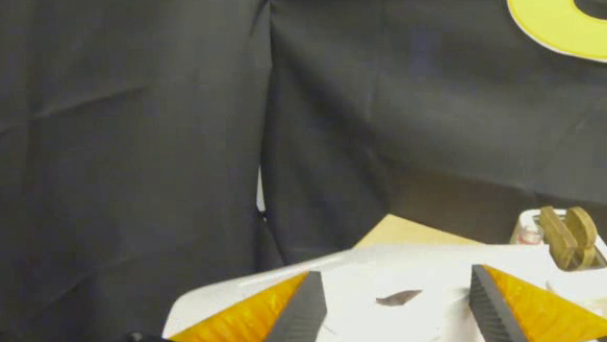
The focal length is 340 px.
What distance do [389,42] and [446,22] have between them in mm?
120

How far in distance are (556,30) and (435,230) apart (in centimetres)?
55.0

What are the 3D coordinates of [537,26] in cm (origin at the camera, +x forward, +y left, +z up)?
(38.9, -36.7, 26.3)

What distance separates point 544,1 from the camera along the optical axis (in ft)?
1.19

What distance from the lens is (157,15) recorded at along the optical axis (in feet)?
1.77

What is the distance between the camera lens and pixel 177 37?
1.953 feet

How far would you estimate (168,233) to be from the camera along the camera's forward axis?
0.73m

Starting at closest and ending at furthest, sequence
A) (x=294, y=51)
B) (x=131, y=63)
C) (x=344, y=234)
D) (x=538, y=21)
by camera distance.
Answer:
(x=538, y=21), (x=131, y=63), (x=294, y=51), (x=344, y=234)

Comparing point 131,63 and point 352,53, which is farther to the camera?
point 352,53

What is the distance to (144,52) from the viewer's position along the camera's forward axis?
55.7 cm

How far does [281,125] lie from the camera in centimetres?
85.2

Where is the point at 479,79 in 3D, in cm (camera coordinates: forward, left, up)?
(50.0, -30.2, 17.9)

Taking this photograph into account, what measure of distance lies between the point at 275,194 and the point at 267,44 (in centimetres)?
47.4

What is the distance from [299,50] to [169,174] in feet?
1.41

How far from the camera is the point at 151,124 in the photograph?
24.75 inches

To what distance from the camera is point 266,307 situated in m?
0.13

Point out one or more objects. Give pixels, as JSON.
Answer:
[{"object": "lid", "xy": [393, 315]}]

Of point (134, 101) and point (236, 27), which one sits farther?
point (236, 27)
